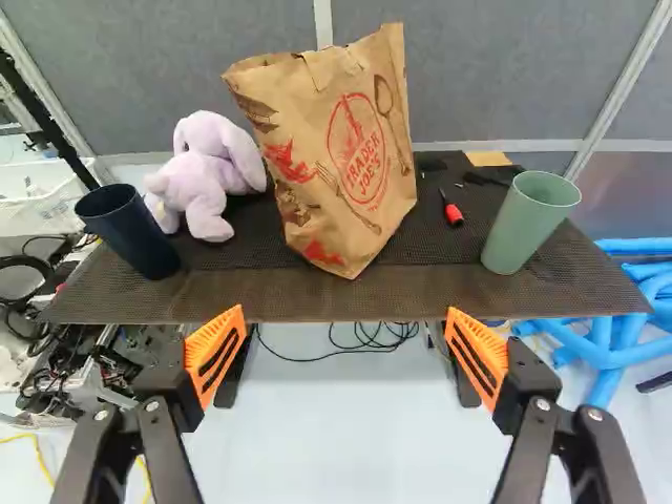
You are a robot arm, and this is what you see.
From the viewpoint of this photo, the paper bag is 44 centimetres away.
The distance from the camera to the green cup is 39 centimetres.
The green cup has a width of 9 centimetres.
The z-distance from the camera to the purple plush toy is 53 centimetres.
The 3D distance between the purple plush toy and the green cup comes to 62 centimetres.
